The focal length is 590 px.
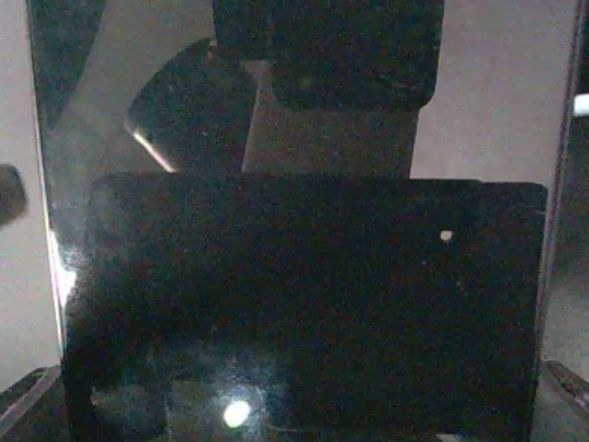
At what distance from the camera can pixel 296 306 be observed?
8.4 cm

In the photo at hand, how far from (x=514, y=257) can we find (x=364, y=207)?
22 mm

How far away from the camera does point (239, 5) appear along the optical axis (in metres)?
0.07

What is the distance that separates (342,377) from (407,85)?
0.04m

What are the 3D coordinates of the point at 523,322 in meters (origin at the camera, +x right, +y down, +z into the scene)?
(0.032, 0.014, 0.084)

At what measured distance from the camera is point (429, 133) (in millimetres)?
79

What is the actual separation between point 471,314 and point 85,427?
5.6cm

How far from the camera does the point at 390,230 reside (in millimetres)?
81

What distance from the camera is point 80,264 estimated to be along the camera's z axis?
0.274 ft

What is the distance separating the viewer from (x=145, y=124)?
0.08 m

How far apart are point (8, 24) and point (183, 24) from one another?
249 millimetres

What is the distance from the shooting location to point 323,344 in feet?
0.28

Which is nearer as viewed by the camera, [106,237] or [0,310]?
[106,237]

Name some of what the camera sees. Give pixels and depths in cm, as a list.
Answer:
- black screen [307,205]: 8.1 cm

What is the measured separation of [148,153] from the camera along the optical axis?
79 millimetres

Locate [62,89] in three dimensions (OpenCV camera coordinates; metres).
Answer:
(-0.031, -0.017, 0.077)

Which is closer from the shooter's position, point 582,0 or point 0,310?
point 582,0
